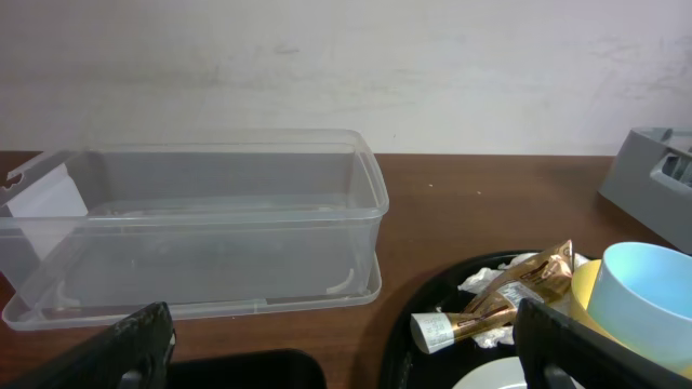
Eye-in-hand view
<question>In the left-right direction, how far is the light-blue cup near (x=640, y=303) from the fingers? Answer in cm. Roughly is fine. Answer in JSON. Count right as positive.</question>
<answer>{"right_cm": 19}</answer>
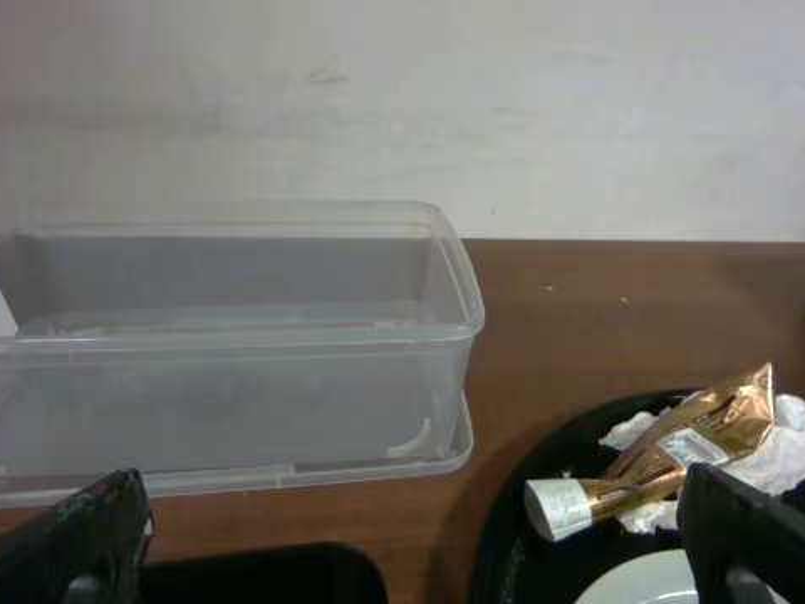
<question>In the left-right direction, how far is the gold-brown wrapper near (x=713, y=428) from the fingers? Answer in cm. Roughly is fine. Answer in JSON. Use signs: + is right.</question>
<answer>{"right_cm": 17}</answer>
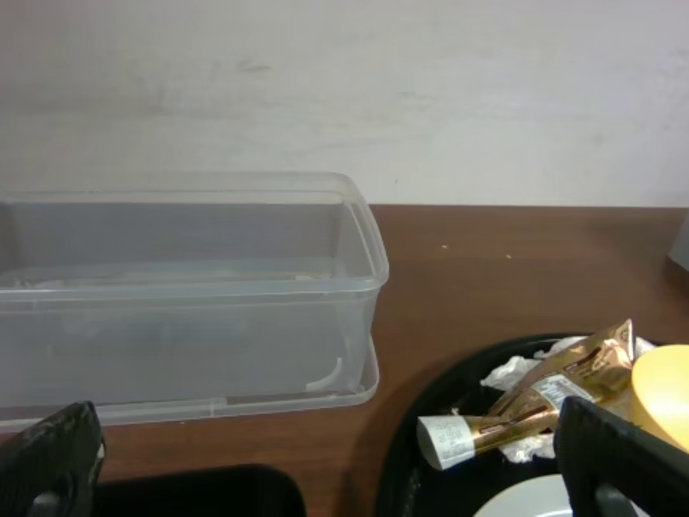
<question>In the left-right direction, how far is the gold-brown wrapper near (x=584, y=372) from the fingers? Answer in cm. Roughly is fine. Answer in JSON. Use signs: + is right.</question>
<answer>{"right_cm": 16}</answer>
